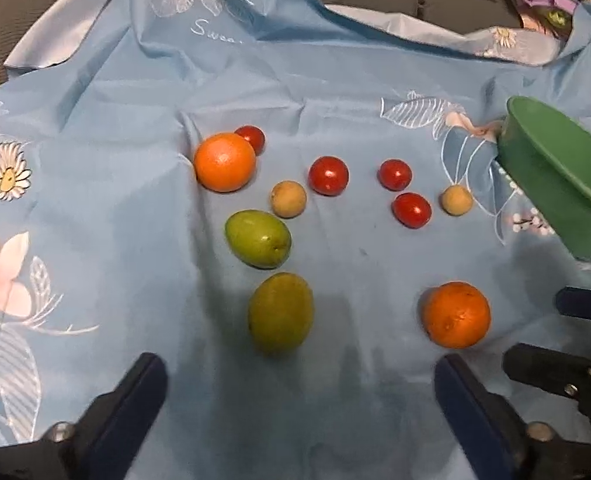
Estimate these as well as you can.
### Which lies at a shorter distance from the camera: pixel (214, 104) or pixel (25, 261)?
pixel (25, 261)

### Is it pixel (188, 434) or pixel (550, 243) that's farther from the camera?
pixel (550, 243)

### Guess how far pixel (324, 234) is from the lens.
about 25.1cm

